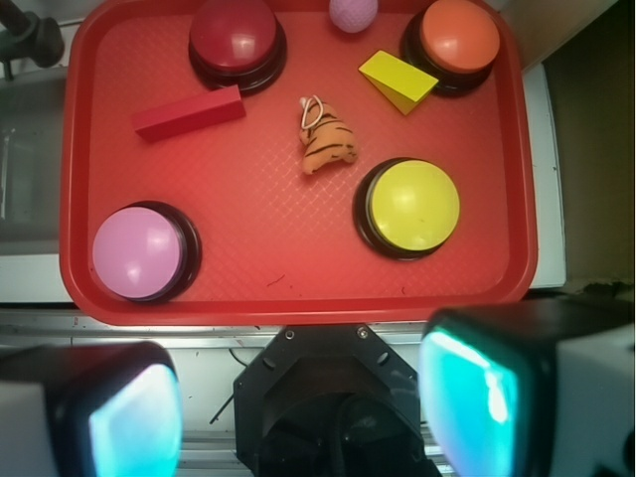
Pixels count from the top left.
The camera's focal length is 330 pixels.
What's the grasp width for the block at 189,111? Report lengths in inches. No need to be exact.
About 1 inch.

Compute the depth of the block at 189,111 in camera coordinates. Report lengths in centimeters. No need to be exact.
About 27 centimeters.

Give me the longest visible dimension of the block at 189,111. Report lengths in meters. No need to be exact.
About 0.09 meters.

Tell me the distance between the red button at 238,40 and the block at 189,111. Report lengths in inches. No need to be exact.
About 3 inches.

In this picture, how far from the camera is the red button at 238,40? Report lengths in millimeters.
About 262 millimeters.

